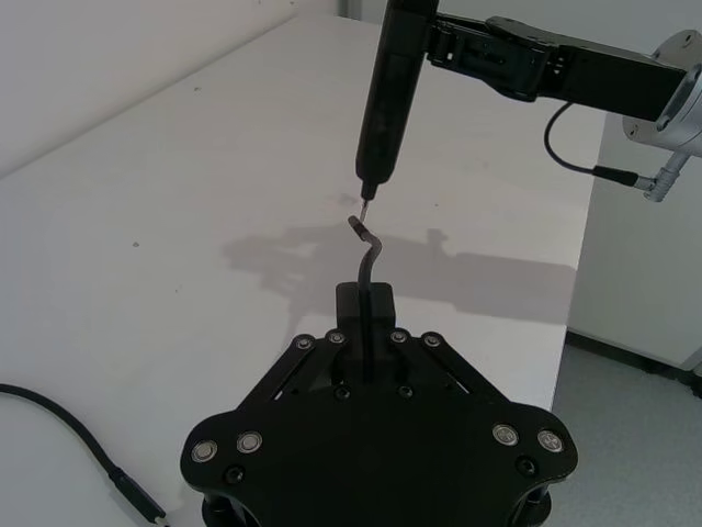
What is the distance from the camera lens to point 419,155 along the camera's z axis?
487 millimetres

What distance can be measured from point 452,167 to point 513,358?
0.242 metres

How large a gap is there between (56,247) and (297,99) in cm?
35.6

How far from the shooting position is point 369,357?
0.147 meters

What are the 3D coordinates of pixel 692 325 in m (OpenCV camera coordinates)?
(0.743, 0.130, 0.925)

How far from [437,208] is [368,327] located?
0.288 metres

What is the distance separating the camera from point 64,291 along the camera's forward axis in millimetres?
314

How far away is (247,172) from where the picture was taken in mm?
452

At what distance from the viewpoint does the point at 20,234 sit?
1.143ft

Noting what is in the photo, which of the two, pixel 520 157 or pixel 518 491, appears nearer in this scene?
pixel 518 491

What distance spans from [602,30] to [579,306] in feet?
1.980

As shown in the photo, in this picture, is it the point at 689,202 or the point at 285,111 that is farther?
the point at 689,202

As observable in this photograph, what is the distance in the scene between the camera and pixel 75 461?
0.759ft

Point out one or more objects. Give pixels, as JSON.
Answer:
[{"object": "cable", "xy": [368, 250]}]

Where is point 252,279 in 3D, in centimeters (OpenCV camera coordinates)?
(-7.8, 1.1, 34.7)

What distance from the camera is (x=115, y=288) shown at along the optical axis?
0.325 meters

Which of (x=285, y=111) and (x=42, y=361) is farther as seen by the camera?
(x=285, y=111)

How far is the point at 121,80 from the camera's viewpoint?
18.89 inches
